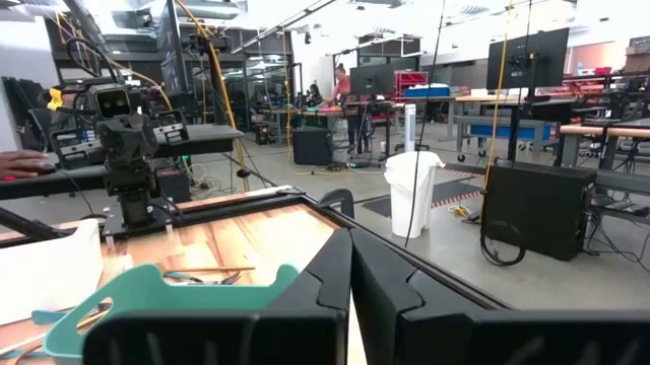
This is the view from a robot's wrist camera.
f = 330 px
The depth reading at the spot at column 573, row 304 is 168 cm.
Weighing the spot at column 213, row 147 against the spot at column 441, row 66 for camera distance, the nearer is the spot at column 213, row 147.
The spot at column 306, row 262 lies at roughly 53 cm from the camera.
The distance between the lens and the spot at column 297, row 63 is 572 cm.
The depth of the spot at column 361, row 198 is 353 cm.
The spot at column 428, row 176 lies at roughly 236 cm from the camera.
